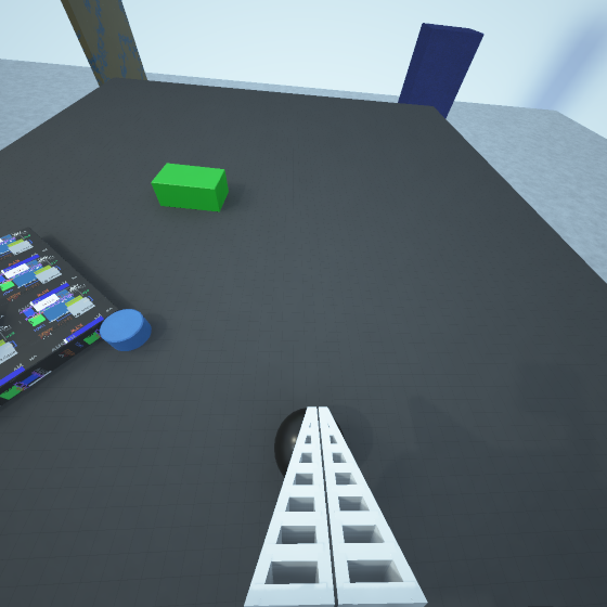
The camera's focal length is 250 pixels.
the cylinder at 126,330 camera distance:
9.9 inches
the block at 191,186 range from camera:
15.0 inches
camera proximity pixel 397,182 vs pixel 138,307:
pixel 138,307
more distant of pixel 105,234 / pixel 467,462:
pixel 105,234
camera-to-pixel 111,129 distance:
22.2 inches
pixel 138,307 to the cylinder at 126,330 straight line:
2.0 inches
